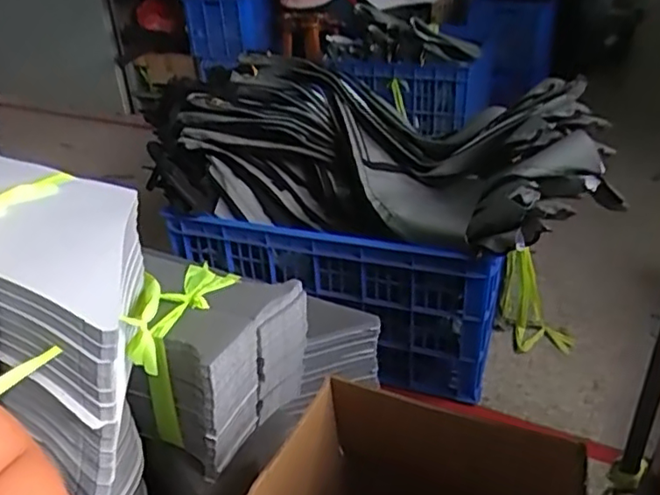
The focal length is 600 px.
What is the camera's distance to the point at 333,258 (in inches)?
53.27

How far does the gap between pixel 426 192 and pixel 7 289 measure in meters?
0.98

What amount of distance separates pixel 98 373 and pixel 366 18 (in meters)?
2.05

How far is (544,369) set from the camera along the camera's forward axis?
5.262ft

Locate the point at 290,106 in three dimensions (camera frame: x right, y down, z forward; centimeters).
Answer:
(-9.7, -34.5, 147.5)

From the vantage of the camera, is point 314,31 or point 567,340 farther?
point 314,31

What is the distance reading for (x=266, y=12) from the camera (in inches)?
107.08

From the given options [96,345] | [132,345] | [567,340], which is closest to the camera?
[96,345]

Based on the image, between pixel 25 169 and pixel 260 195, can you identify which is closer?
pixel 25 169

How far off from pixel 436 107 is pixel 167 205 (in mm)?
1336

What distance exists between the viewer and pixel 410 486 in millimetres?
893

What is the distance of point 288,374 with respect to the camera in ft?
3.31

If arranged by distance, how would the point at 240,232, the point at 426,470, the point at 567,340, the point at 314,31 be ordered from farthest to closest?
1. the point at 314,31
2. the point at 567,340
3. the point at 240,232
4. the point at 426,470

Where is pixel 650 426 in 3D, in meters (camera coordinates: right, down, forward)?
(0.525, 0.293, 0.989)

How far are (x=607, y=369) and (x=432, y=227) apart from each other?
68.1 cm

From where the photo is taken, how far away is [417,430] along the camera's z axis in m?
0.81

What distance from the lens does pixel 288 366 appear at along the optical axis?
100.3cm

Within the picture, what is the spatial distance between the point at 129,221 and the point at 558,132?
90.1 centimetres

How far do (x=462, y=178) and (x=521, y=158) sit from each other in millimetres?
162

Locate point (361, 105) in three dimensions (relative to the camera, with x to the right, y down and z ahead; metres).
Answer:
(0.081, -0.360, 1.529)

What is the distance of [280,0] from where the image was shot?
269.3 centimetres

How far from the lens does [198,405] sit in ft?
2.90

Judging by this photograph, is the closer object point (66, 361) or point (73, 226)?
point (66, 361)
